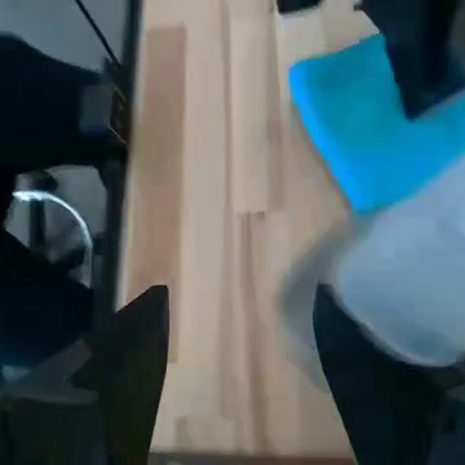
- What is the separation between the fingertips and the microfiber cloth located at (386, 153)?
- About 10.5 inches
